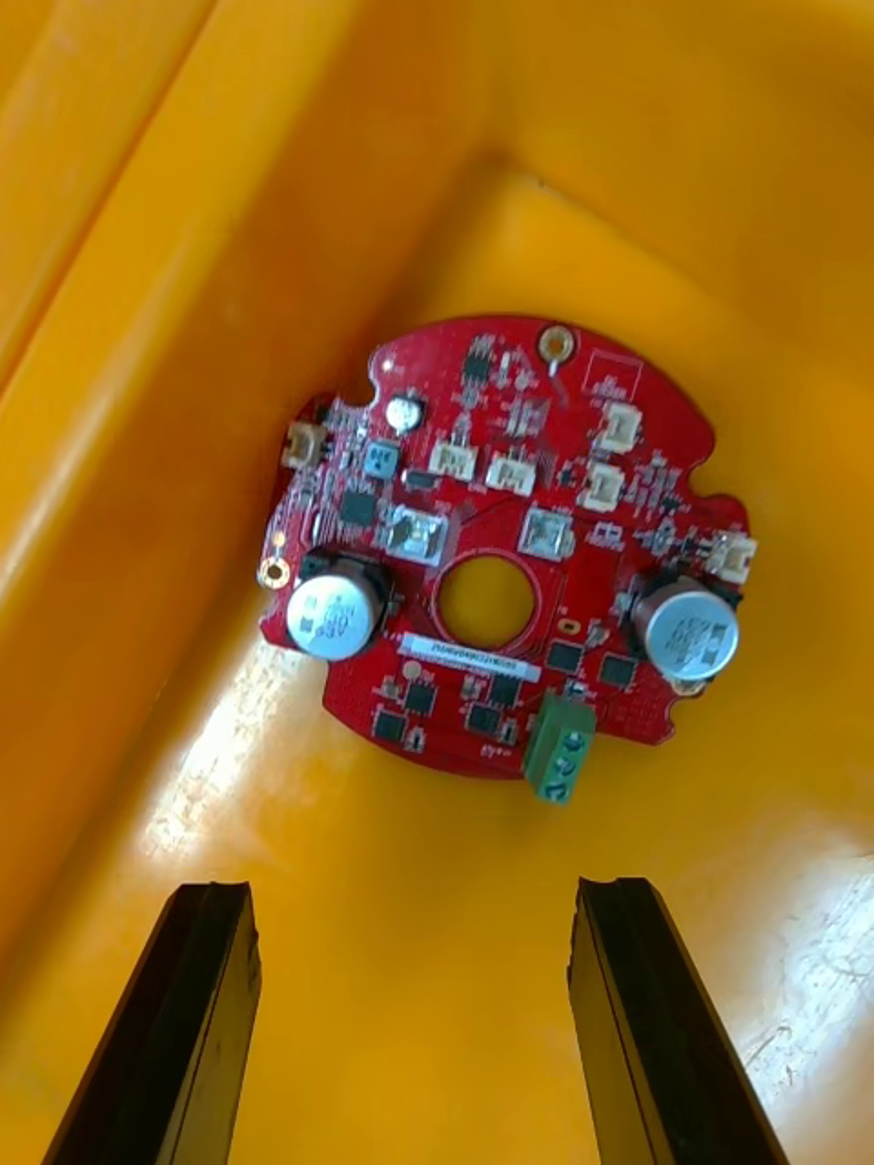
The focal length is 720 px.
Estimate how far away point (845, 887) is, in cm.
14.7
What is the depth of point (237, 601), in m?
0.148
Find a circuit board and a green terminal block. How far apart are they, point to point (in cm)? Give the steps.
Circuit board: at (583, 466), depth ≈ 13.2 cm
Green terminal block: at (563, 738), depth ≈ 12.9 cm
Gap across the image ≈ 5.0 cm
Depth gap = 13.2 - 12.9 = 0.3 cm
Distance = √(gap across the image² + depth gap²) = √(5.0² + 0.3²) = 5.0 cm
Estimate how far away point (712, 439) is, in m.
0.130
